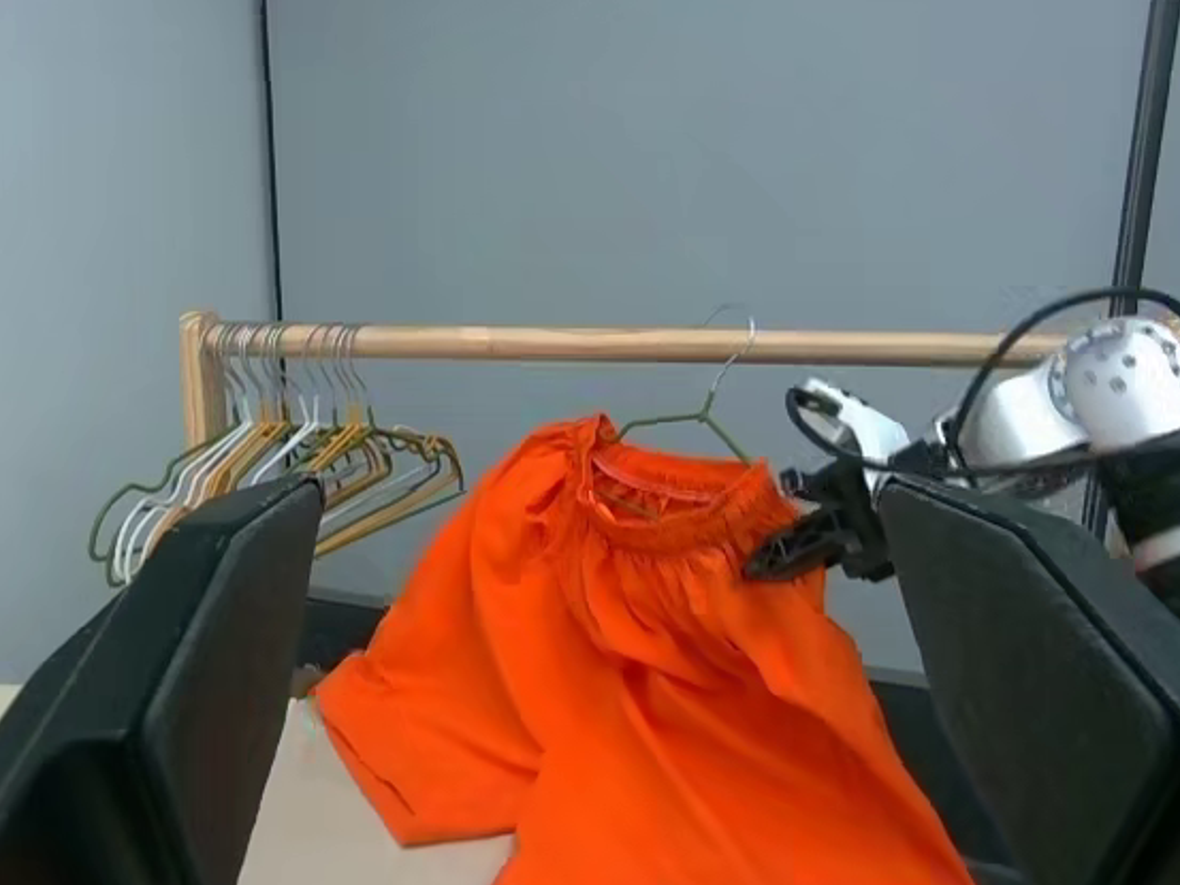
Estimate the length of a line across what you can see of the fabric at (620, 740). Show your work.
Real size ~ 30.6 cm
Edges: (403, 844), (844, 633)
Size in the image = sqrt((844 - 403)**2 + (844 - 633)**2) = 489 px
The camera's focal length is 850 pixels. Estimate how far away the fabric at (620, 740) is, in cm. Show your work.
Depth = focal length * real size / size in the image = 850 * 30.6 / 489 = 53.2 cm
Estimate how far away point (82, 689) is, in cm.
6.4
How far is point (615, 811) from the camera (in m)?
0.527
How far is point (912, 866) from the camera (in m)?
0.460
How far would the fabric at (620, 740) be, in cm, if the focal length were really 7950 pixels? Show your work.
Depth = focal length * real size / size in the image = 7950 * 30.6 / 489 = 497.5 cm
